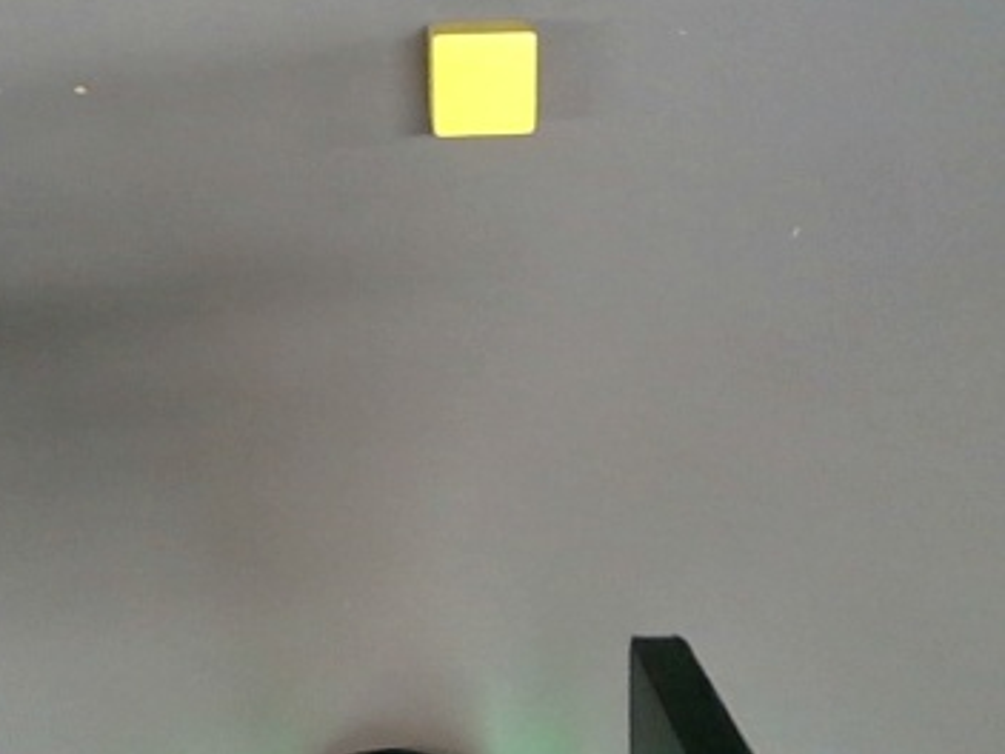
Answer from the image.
What's the actual width across the yellow block located at [481, 61] in millimetres? Answer in JSON.
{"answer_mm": 51}
What depth would a depth sensor at the camera report for the yellow block located at [481, 61] in millimetres? Answer in JSON.
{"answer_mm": 529}
